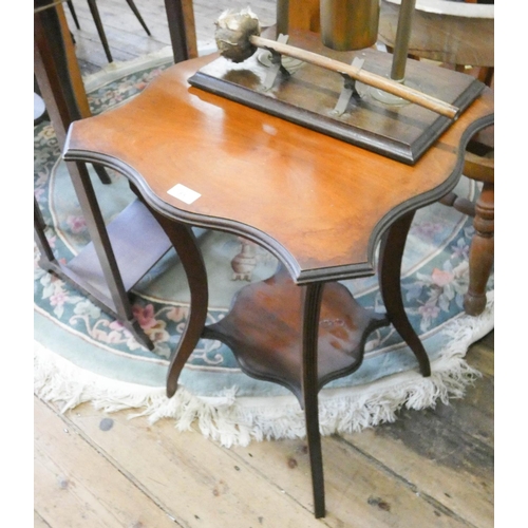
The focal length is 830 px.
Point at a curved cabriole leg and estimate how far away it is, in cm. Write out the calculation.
Position in the image: (313, 391)
Endpoints: (308, 285), (317, 517)
Apparent size = √((317 − 308)² + (517 − 285)²) = 232 px
Real size ≈ 44.2 cm
Depth = focal length × real size ÷ apparent size = 830 × 44.2 ÷ 232 = 158.1 cm
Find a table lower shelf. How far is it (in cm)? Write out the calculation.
Position in the image: (282, 332)
Endpoints: (204, 330), (388, 323)
Apparent size = √((388 − 204)² + (330 − 323)²) = 184 px
Real size ≈ 41.0 cm
Depth = focal length × real size ÷ apparent size = 830 × 41.0 ÷ 184 = 184.9 cm
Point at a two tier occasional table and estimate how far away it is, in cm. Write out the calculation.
Position in the image: (280, 218)
Endpoints: (131, 100), (429, 366)
Apparent size = √((429 − 131)² + (366 − 100)²) = 399 px
Real size ≈ 71.0 cm
Depth = focal length × real size ÷ apparent size = 830 × 71.0 ÷ 399 = 147.7 cm
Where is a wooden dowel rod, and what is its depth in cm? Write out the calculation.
Position in the image: (359, 75)
Endpoints: (249, 37), (458, 111)
Apparent size = √((458 − 249)² + (111 − 37)²) = 222 px
Real size ≈ 38.6 cm
Depth = focal length × real size ÷ apparent size = 830 × 38.6 ÷ 222 = 144.3 cm
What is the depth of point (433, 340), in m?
2.034
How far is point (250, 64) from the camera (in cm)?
163.1
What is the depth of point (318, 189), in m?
1.406
